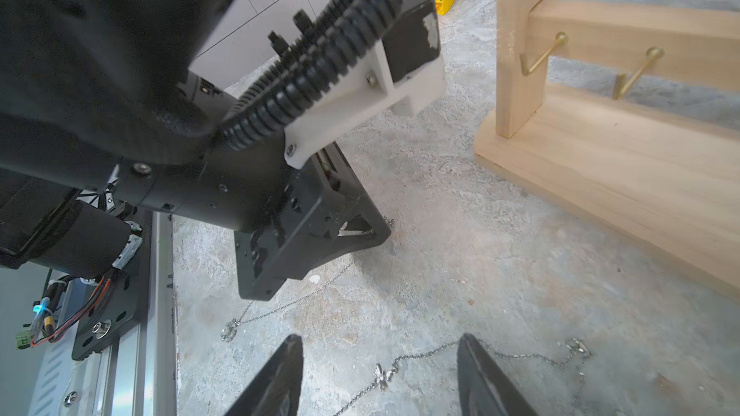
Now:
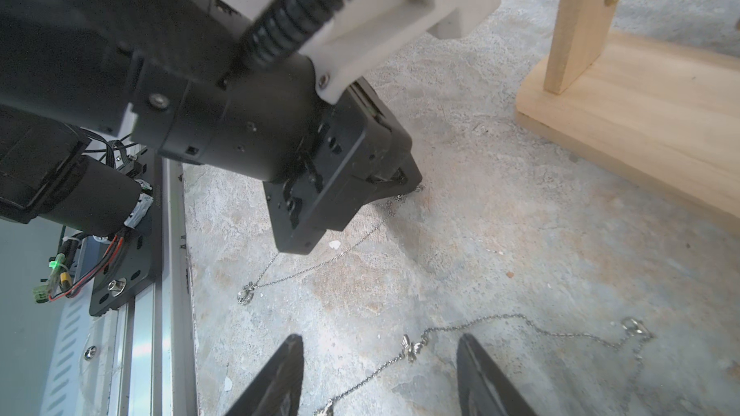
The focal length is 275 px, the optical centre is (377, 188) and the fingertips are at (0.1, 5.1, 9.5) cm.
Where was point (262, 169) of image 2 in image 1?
[232, 221]
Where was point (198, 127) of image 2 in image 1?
[175, 188]
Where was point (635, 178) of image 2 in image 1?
[574, 211]
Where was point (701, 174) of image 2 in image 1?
[623, 207]
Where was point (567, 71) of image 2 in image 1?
[511, 120]
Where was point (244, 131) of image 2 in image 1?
[217, 191]
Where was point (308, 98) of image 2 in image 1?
[278, 163]
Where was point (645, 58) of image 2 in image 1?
[577, 107]
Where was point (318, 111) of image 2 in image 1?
[286, 173]
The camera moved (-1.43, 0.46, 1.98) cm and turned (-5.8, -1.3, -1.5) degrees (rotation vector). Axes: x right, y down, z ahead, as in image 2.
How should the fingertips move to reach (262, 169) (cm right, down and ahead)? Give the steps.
In image 1: (232, 221)
Lens distortion: small, but non-square pixels can throw off triangulation
Depth ≈ 12.9 cm
Right of the camera = (x − centre x) × depth / focal length = (262 − 377) × 12.9 / 275 = -5.4 cm
Down from the camera = (y − centre y) × depth / focal length = (169 − 188) × 12.9 / 275 = -0.9 cm
Offset = (right, down, depth) − fingertips = (-5.4, -0.9, 12.9) − (0.1, 5.1, 9.5) = (-5.5, -6.0, 3.4) cm
Between the fingers? no
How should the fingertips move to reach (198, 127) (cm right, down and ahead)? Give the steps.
In image 1: (175, 188)
Lens distortion: small, but non-square pixels can throw off triangulation
Depth ≈ 10.7 cm
Right of the camera ≈ -7.0 cm
Down from the camera ≈ -2.2 cm
Offset = (right, down, depth) − fingertips = (-7.0, -2.2, 10.7) − (0.1, 5.1, 9.5) = (-7.1, -7.3, 1.2) cm
Between the fingers? no
